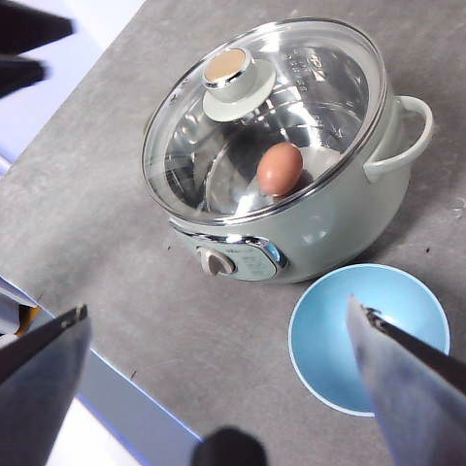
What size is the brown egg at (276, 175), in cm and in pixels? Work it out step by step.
Actual span ≈ 5.4 cm
Endpoints: (267, 194), (292, 144)
Apparent span = sqrt((292 - 267)^2 + (194 - 144)^2) = 56 px
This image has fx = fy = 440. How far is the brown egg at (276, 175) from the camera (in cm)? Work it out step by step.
Distance from the camera = focal length * actual span / apparent span = 440 * 5.4 / 56 = 42.4 cm
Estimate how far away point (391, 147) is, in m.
0.333
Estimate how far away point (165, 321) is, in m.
0.495
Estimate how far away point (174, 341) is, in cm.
47.7
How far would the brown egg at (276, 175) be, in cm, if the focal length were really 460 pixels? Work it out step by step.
Distance from the camera = focal length * actual span / apparent span = 460 * 5.4 / 56 = 44.4 cm
